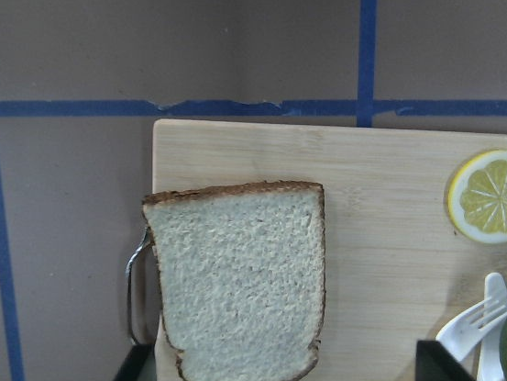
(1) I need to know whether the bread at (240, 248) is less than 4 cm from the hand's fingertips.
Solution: no
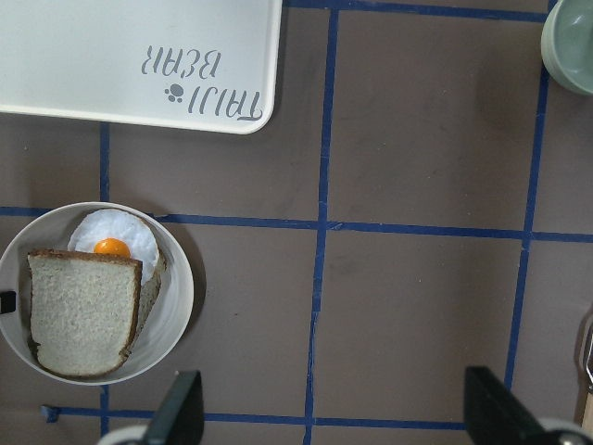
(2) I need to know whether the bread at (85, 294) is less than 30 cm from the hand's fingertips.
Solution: no
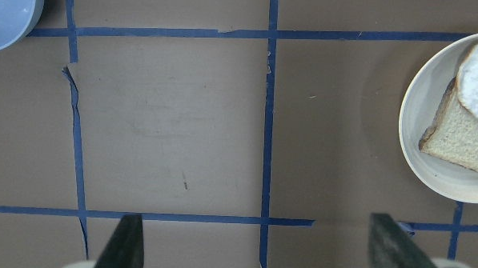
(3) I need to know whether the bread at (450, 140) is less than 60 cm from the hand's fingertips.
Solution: yes
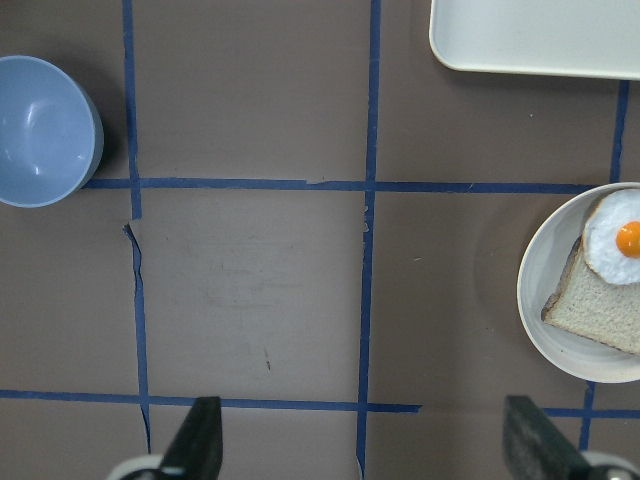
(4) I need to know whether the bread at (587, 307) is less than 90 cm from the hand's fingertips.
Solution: yes
